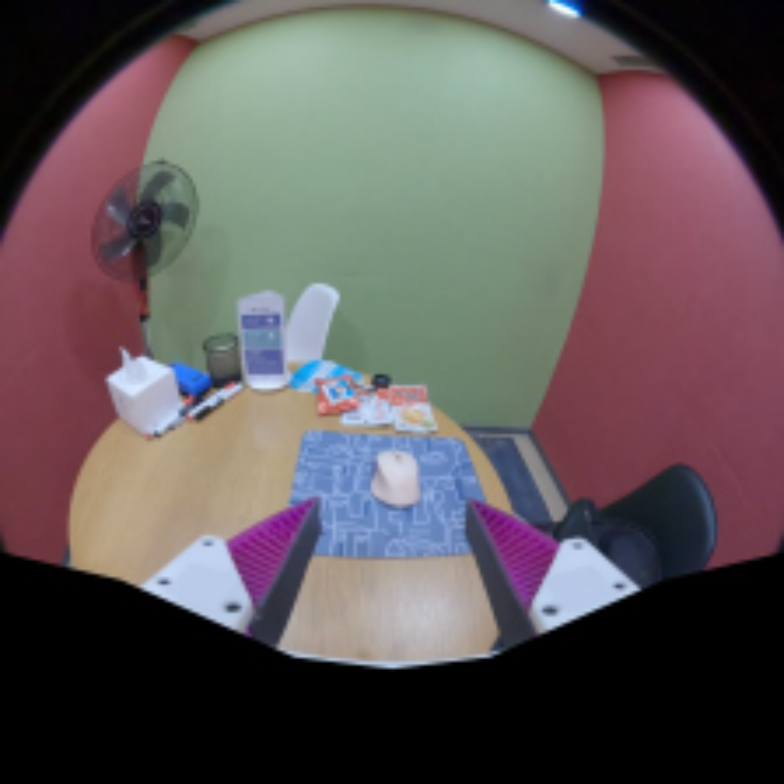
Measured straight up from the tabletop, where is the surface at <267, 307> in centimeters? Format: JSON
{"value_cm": 17.8}
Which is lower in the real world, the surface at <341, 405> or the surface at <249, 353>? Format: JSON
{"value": "surface at <341, 405>"}
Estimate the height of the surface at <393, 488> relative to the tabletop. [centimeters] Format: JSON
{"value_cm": 2.8}
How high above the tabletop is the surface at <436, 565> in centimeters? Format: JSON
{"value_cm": 0.0}
